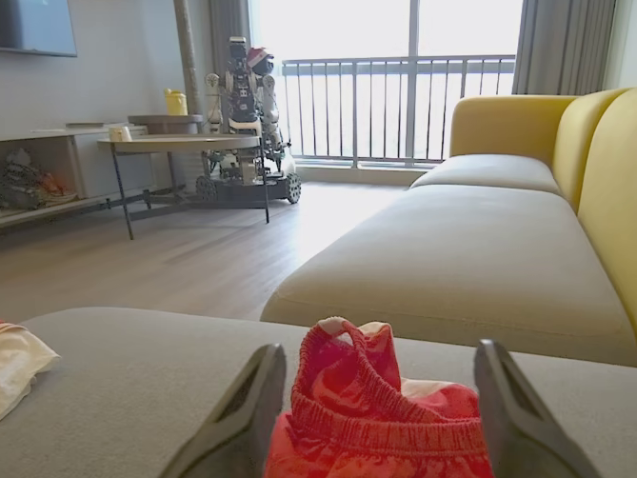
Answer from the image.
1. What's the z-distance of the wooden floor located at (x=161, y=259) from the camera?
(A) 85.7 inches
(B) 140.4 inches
A
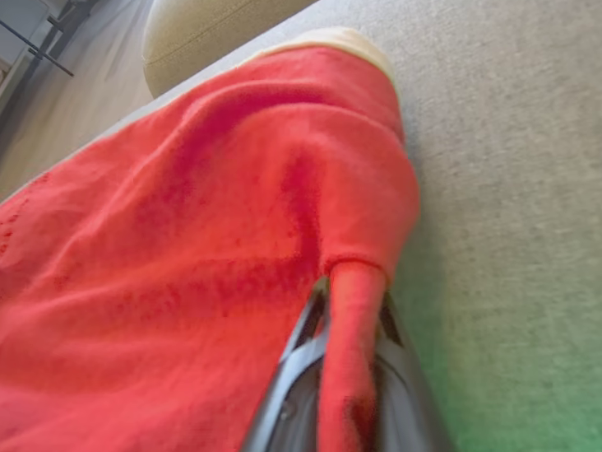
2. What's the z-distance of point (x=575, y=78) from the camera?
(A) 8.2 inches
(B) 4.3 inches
B
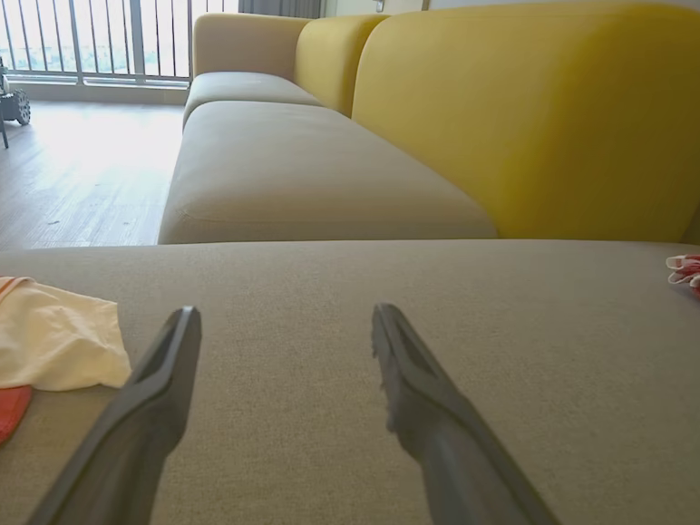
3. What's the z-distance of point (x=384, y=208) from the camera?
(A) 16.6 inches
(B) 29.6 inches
B
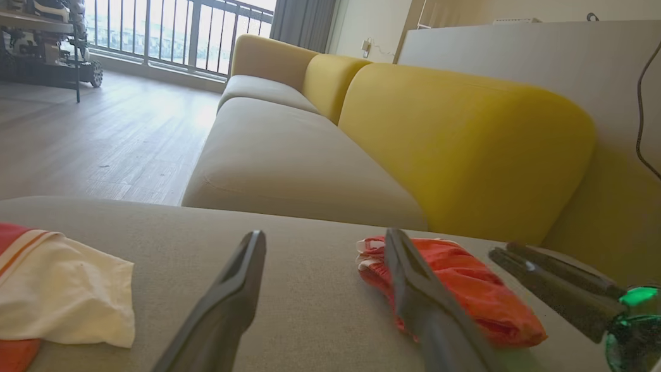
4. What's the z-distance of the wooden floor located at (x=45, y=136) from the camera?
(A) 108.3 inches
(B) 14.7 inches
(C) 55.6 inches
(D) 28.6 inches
C
